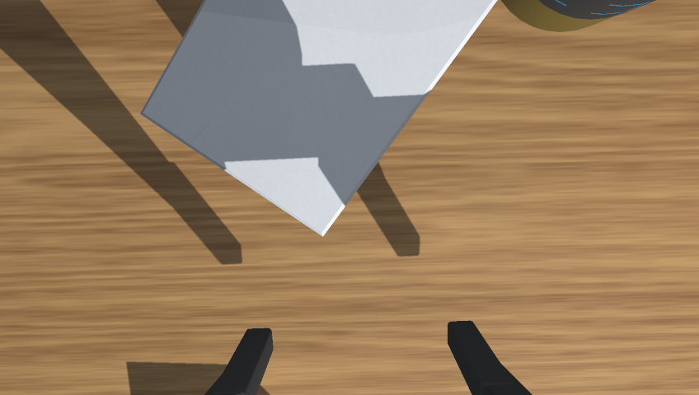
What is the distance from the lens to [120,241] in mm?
134

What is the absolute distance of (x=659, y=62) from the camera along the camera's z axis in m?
0.119

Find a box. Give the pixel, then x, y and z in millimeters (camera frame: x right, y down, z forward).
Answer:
(307, 90), at (-8, -20, 62)

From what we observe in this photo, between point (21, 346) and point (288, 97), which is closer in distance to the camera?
point (288, 97)

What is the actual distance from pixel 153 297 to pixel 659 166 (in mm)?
207

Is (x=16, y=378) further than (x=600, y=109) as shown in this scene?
Yes

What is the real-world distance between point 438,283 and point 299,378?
0.245 feet

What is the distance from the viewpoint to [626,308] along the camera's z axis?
14.0 centimetres

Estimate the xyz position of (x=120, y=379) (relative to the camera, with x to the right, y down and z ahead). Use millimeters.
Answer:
(-102, 81, 148)

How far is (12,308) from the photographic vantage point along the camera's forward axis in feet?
0.460

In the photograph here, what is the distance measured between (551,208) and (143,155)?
0.158m

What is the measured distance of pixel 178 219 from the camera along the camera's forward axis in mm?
132

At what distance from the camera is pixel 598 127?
12.4 cm

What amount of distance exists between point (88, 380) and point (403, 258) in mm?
149

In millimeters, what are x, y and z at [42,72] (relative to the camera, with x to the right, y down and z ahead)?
(-110, -45, 120)

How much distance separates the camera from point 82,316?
141 millimetres

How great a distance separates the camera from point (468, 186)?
0.129 meters

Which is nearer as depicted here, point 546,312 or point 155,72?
point 155,72
